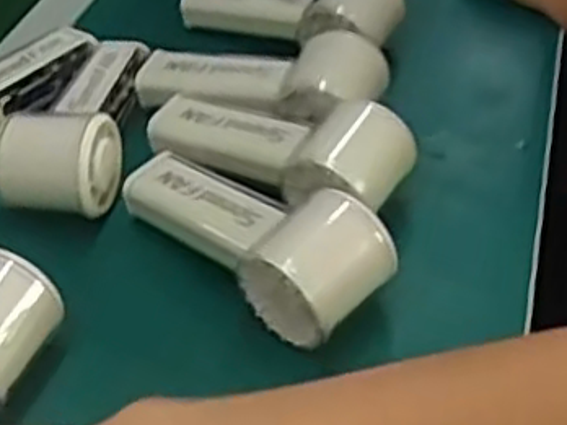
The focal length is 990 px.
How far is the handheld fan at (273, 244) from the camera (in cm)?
50.6
